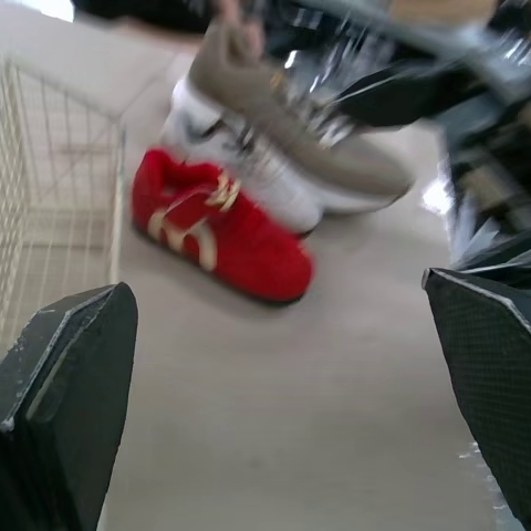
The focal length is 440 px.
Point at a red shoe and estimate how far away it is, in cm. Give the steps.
Location: (191, 209)
Edge pixels: (136, 174), (311, 278)
Size in the image = sqrt((311 - 136)**2 + (278 - 174)**2) = 204 px
True size ~ 16.2 cm
Distance = focal length * true size / size in the image = 440 * 16.2 / 204 = 34.9 cm
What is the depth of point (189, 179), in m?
0.357
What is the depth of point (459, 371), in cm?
8.5
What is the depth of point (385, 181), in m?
0.401
